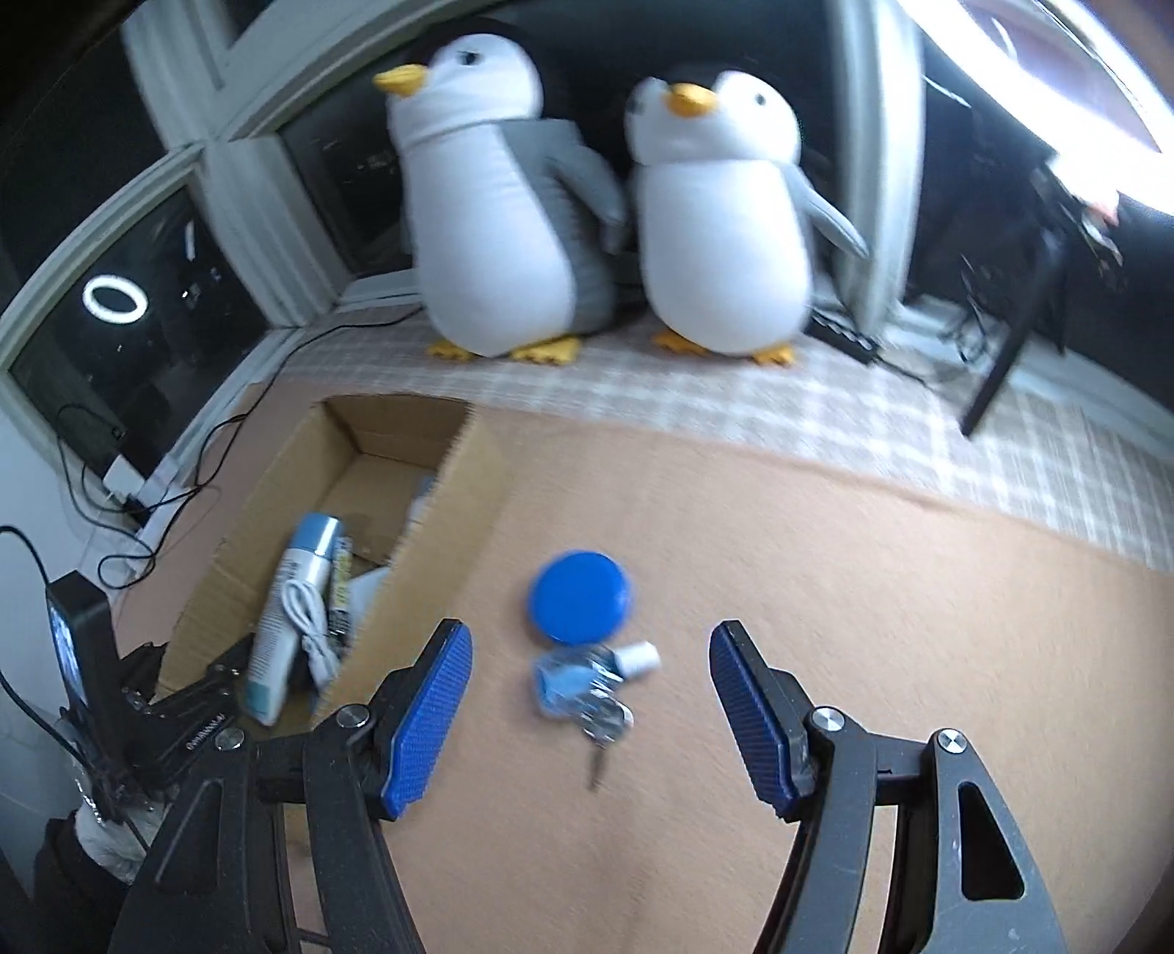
Given that the checked cloth near (844, 412) won't move, must the box near (448, 529) go left or right to reach it? right
I need the box near (448, 529) at the white cap near (637, 660). Do I move it left or right in the picture? right
For a robot that picked up the checked cloth near (844, 412), which way would it carry it to reach the blue round disc, left or right in the frame? left
